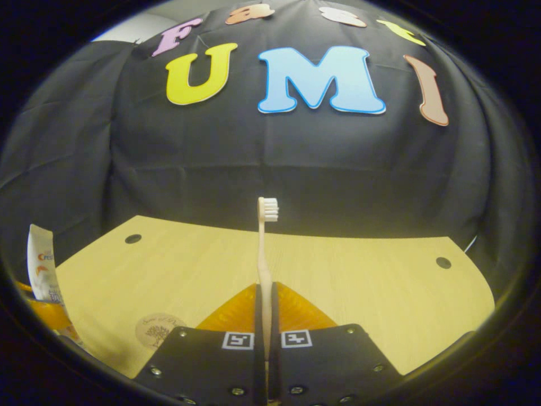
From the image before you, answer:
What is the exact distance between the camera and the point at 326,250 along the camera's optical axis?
0.39m

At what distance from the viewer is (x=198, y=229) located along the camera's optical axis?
1.528ft

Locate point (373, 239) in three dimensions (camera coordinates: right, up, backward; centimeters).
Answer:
(27.4, -10.9, -41.7)

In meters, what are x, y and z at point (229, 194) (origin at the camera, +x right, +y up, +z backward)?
(-0.131, 0.030, -0.571)

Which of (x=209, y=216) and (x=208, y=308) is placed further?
(x=209, y=216)

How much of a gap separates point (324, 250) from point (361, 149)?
1.038 ft

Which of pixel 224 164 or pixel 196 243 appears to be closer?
pixel 196 243

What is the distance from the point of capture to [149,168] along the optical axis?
628 millimetres

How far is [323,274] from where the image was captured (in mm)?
305

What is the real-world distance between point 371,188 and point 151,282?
582 mm

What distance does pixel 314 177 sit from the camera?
0.49m

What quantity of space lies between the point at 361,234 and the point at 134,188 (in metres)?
0.95

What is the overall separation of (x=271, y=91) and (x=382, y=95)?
332 millimetres

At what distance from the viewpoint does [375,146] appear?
0.42 m

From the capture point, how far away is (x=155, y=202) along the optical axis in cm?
66.9

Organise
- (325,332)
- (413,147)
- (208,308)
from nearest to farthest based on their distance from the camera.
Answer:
(325,332), (208,308), (413,147)

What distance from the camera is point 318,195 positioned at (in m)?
0.50

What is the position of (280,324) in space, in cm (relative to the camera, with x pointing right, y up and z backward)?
(0.6, -7.6, -7.9)

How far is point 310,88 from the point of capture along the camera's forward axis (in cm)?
42.0

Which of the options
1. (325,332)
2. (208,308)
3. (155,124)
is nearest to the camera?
(325,332)

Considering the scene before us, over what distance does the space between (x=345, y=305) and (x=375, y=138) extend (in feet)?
1.50

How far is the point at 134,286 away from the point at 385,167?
0.67m

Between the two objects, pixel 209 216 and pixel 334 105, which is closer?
pixel 334 105
